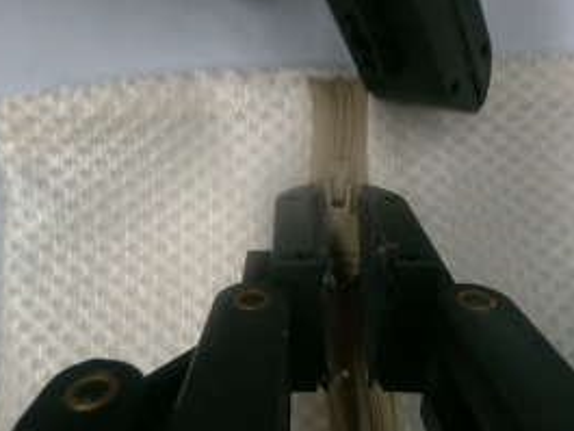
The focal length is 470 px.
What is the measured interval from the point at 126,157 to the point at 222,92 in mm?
29

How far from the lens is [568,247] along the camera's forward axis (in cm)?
11.3

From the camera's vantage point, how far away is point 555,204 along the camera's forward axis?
11.5cm

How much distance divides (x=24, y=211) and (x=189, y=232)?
0.137 ft

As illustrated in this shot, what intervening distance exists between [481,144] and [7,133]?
4.74 inches

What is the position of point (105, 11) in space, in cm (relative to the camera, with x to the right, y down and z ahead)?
(-4.9, -5.5, 12.6)

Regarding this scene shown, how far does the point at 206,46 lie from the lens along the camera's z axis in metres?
0.12

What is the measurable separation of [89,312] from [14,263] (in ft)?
0.08

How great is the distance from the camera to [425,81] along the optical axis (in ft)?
0.31

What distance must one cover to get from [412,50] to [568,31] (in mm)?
61

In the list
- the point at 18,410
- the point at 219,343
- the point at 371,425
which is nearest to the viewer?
the point at 219,343

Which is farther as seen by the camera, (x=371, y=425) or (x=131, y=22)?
(x=131, y=22)

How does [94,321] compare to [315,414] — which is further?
[94,321]

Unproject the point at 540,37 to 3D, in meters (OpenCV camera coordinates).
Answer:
(0.067, -0.047, 0.123)

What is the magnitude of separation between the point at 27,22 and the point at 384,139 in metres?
0.10

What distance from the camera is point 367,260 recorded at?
8.4cm

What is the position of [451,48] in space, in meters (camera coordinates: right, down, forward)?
(0.032, -0.032, 0.089)

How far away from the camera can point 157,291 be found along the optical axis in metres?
0.11

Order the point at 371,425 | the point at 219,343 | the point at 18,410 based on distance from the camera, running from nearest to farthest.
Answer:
1. the point at 219,343
2. the point at 371,425
3. the point at 18,410

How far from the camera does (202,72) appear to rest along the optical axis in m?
0.12

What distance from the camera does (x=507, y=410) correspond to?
0.05 meters

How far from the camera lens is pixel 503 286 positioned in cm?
11.3

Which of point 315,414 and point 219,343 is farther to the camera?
point 315,414
